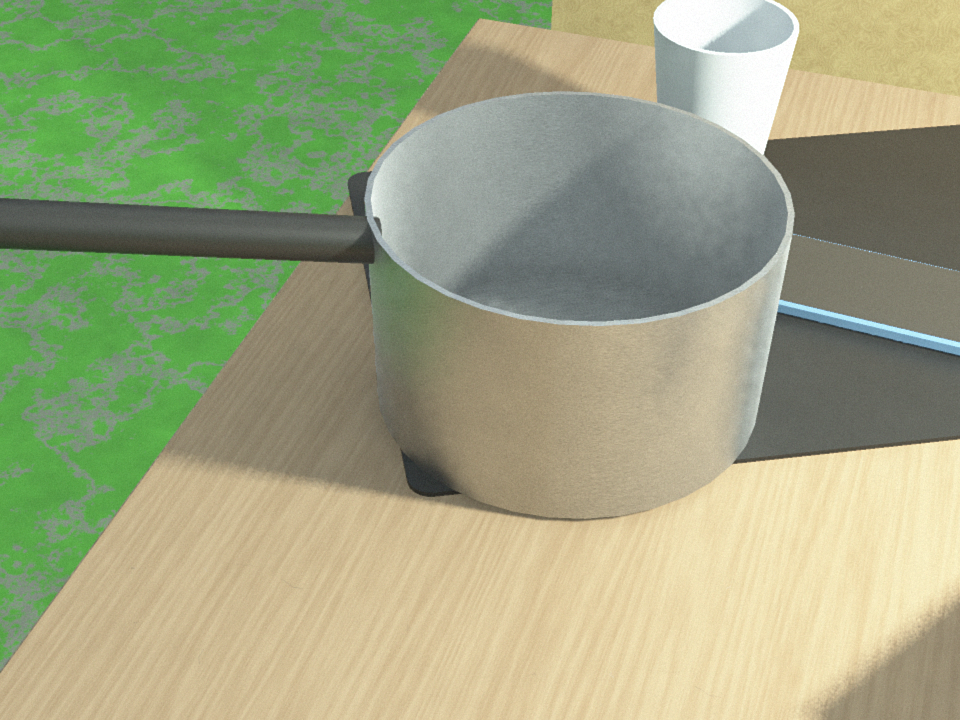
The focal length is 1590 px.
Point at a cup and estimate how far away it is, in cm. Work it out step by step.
Position in the image: (719, 76)
Opposite edges: (655, 44), (783, 81)
Span in the image = sqrt((783 - 655)^2 + (81 - 44)^2) = 133 px
Actual span ≈ 7.6 cm
Depth = focal length * actual span / span in the image = 1590 * 7.6 / 133 = 90.9 cm
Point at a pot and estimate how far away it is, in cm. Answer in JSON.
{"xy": [535, 247], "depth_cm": 87.3}
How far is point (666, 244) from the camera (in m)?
0.852
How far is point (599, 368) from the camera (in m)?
0.679
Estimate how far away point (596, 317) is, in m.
0.853
